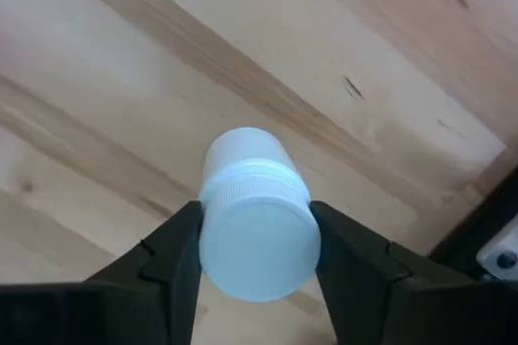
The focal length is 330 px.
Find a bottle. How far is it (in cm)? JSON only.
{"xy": [254, 220], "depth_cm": 8.9}
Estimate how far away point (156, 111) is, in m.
0.158
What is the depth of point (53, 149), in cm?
16.4
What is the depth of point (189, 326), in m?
0.086
